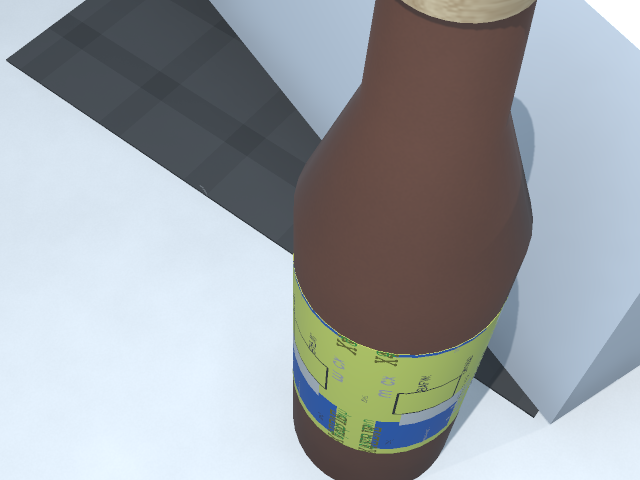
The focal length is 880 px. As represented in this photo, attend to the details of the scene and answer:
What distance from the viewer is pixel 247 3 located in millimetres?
410

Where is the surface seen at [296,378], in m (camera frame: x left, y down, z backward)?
(0.008, 0.045, -0.289)

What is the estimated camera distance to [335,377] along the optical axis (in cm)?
25.0

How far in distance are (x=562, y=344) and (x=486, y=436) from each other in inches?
2.16

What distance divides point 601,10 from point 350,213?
0.08 metres

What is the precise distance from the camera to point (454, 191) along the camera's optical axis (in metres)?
0.18

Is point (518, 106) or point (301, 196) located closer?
point (301, 196)

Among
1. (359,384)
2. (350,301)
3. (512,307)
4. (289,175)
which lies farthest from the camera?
(289,175)

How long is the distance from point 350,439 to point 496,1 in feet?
0.57

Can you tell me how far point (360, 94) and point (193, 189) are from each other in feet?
0.70

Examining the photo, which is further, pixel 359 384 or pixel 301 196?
pixel 359 384

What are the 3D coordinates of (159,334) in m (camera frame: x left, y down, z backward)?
(0.064, 0.038, -0.353)

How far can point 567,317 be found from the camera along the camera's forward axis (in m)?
0.29

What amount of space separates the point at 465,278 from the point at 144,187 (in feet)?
0.73

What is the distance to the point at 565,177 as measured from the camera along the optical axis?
255 mm

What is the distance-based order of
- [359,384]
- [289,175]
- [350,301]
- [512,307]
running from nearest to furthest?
[350,301] → [359,384] → [512,307] → [289,175]

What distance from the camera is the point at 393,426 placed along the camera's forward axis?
0.27 metres

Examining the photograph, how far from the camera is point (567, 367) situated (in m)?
0.30

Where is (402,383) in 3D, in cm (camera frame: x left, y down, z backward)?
(-2.2, 3.9, -24.0)

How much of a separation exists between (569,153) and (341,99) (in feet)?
0.45

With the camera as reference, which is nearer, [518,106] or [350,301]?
[350,301]

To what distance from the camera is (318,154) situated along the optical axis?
8.27 inches

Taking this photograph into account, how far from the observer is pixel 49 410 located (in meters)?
0.34
